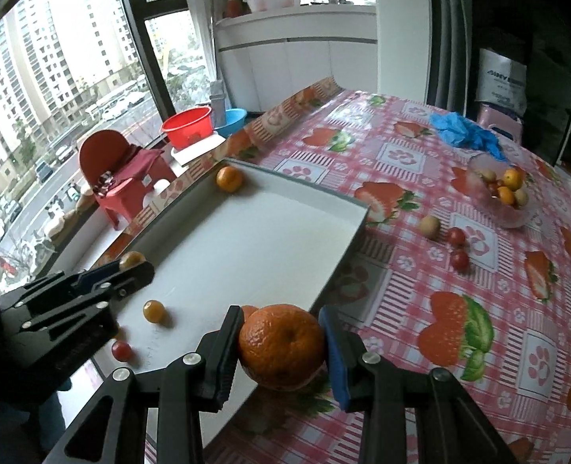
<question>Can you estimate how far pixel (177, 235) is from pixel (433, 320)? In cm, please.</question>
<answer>30.0</answer>
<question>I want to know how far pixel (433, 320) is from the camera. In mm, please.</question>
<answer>183</answer>
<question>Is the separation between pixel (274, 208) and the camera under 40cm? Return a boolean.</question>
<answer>true</answer>
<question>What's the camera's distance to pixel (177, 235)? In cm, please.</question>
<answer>28.5</answer>
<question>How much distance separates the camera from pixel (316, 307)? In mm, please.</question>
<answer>192</answer>
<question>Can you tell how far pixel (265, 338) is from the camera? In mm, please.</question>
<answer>86</answer>
